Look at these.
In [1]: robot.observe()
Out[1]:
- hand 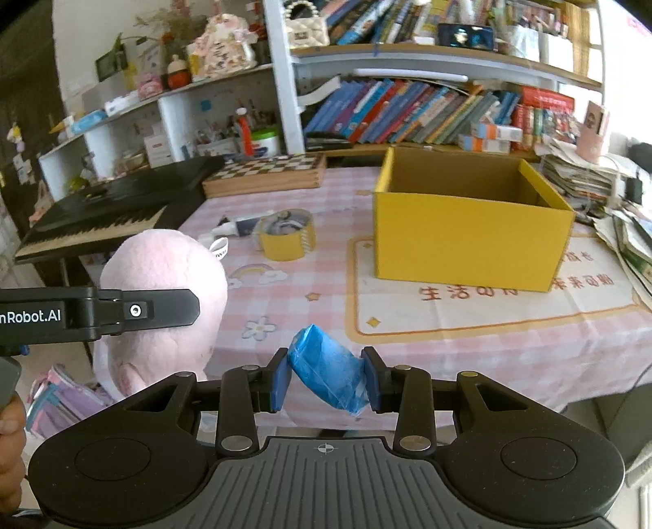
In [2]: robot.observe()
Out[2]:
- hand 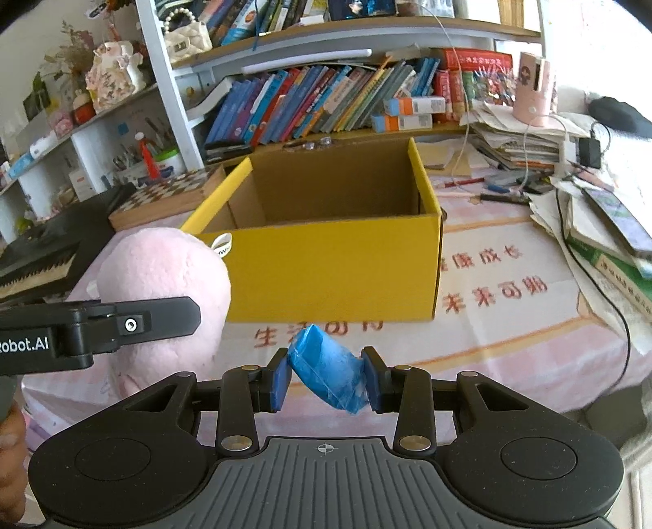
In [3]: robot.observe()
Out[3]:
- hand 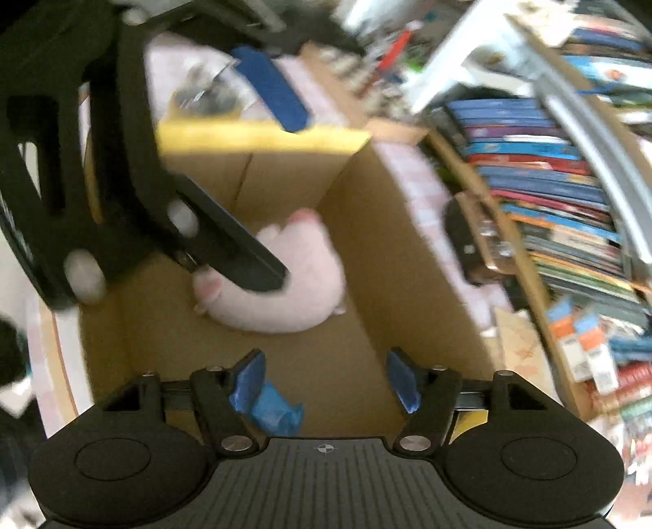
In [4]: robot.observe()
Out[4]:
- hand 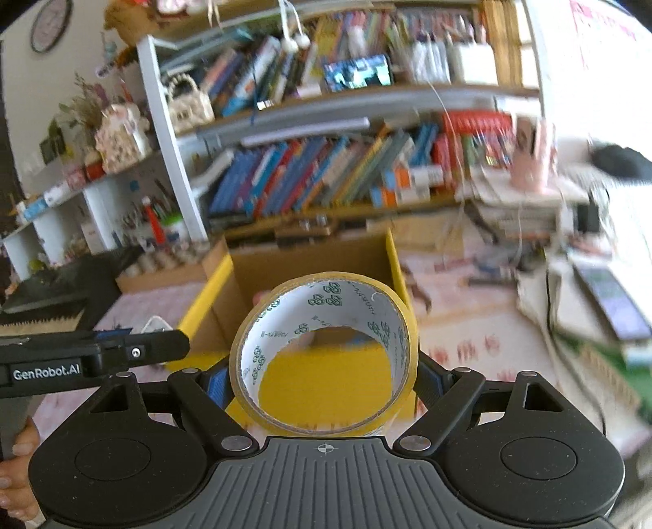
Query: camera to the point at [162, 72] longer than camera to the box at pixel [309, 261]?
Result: yes
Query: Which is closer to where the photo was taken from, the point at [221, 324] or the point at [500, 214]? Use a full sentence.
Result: Between the point at [500, 214] and the point at [221, 324], the nearer to the camera turns out to be the point at [221, 324].
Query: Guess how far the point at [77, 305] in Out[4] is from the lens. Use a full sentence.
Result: The depth of the point at [77, 305] in Out[4] is 24.8 in.
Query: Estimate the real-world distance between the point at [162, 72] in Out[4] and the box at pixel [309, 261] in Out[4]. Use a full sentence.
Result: Measured in 3D, the distance from the point at [162, 72] in Out[4] to the box at pixel [309, 261] in Out[4] is 23.9 in.
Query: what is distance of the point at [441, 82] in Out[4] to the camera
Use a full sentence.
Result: The camera sees the point at [441, 82] in Out[4] at a depth of 20.5 in.
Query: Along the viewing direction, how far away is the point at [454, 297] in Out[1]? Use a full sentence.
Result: In camera coordinates, the point at [454, 297] in Out[1] has a depth of 13.4 in.
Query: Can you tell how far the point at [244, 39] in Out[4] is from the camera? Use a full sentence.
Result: The camera is separated from the point at [244, 39] in Out[4] by 20.2 in.
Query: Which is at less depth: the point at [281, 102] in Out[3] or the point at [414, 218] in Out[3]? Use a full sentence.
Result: Of the point at [281, 102] in Out[3] and the point at [414, 218] in Out[3], the shallower in depth is the point at [281, 102] in Out[3].
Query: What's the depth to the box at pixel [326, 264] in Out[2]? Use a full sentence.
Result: The box at pixel [326, 264] in Out[2] is at a depth of 9.7 in.
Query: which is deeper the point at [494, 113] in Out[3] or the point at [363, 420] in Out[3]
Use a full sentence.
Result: Comparing how far the point at [494, 113] in Out[3] and the point at [363, 420] in Out[3] are from the camera, the farther is the point at [494, 113] in Out[3].
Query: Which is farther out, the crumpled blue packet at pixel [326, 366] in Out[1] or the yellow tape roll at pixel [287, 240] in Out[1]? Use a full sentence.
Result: Out of the crumpled blue packet at pixel [326, 366] in Out[1] and the yellow tape roll at pixel [287, 240] in Out[1], the one further from the camera is the yellow tape roll.
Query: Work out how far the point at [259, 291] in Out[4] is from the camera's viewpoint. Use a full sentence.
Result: As far as I can tell, the point at [259, 291] in Out[4] is 17.8 in from the camera.
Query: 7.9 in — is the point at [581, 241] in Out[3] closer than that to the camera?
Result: no
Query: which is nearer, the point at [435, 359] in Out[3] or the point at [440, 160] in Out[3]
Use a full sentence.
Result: In the depth comparison of the point at [435, 359] in Out[3] and the point at [440, 160] in Out[3], the closer one is the point at [435, 359] in Out[3].
